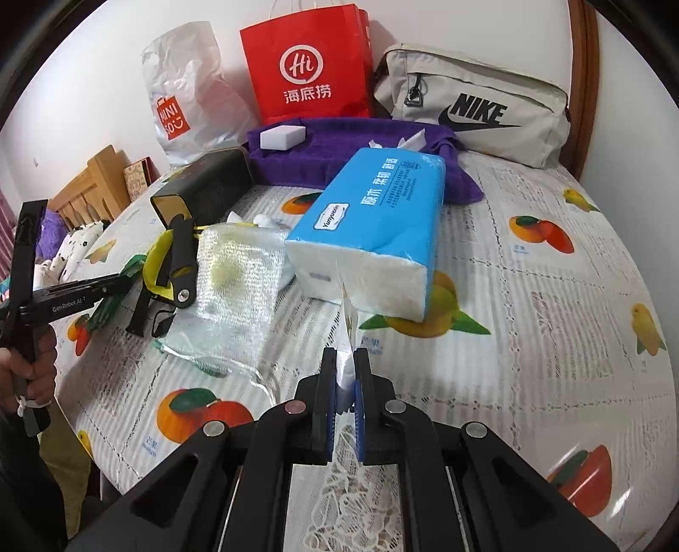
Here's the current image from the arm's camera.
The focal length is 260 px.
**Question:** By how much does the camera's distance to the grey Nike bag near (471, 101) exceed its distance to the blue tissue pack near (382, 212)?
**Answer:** 145 mm farther.

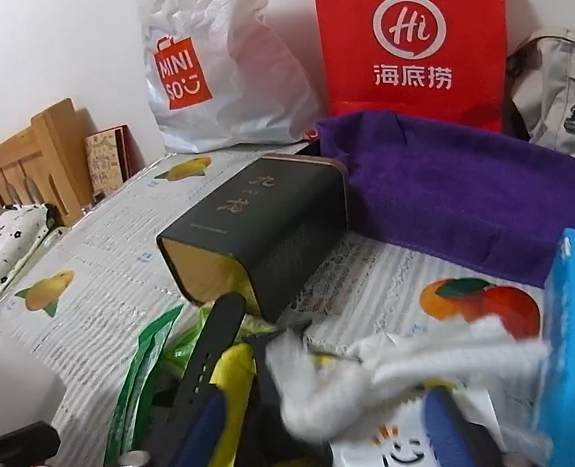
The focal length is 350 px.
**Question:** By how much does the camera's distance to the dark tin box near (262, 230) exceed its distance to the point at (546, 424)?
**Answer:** 103 mm farther.

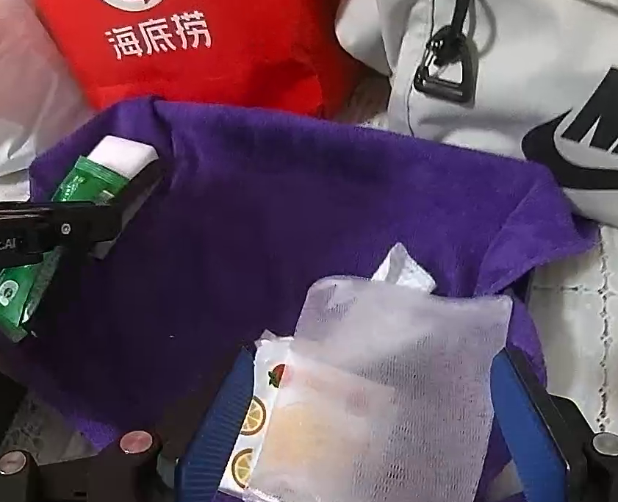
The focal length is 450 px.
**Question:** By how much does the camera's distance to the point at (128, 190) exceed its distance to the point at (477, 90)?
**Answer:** 72 mm farther.

